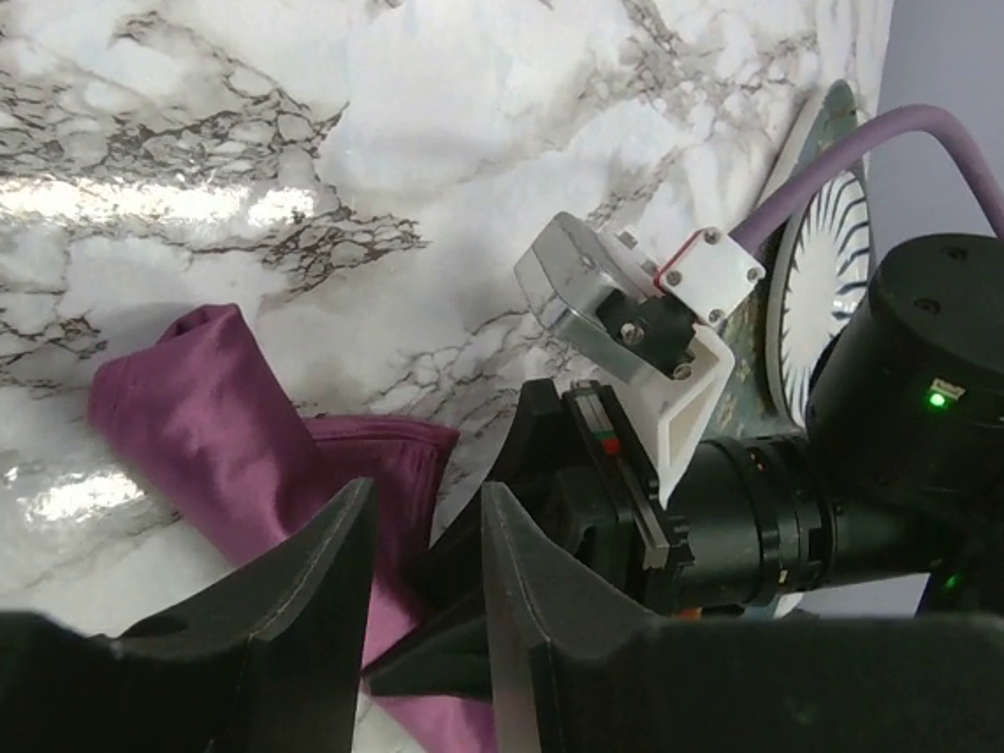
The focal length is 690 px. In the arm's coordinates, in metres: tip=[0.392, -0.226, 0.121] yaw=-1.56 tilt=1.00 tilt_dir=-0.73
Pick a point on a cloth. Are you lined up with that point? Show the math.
Cloth: at (192, 409)
Where the gripper would land if lowered vertically: (270, 445)
Gap right in the picture ≈ -0.020 m
Gap up in the picture ≈ 0.013 m
Picture right, in the arm's axes = (cos(yaw), sin(yaw)) = (cos(-1.56), sin(-1.56)) = (0.011, -1.000)
Picture up, in the arm's axes = (-sin(yaw), cos(yaw)) = (1.000, 0.011)
Move = gap right * picture right + gap up * picture up = -0.020 * (0.011, -1.000) + 0.013 * (1.000, 0.011) = (0.013, 0.020) m
New position = tip + move = (0.392, -0.226) + (0.013, 0.020) = (0.405, -0.206) m
Length of the move = sqrt(0.013^2 + 0.020^2) = 0.024 m
Lined up (within 0.02 m)? 0.024 >= 0.02, so no
